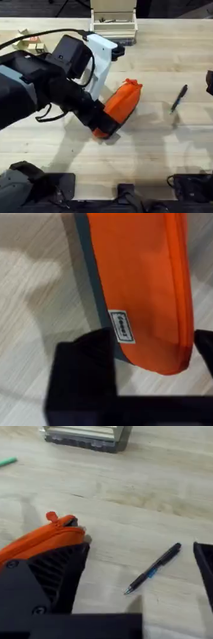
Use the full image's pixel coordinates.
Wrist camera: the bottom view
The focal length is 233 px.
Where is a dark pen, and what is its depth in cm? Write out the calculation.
Location: (155, 567)
Edges: (124, 594), (180, 545)
Apparent size = √((180 − 124)² + (594 − 545)²) = 74 px
Physical size ≈ 14.3 cm
Depth = focal length × physical size ÷ apparent size = 233 × 14.3 ÷ 74 = 45.0 cm
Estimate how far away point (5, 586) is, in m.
0.122
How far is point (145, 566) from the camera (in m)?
0.452
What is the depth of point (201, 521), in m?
0.492
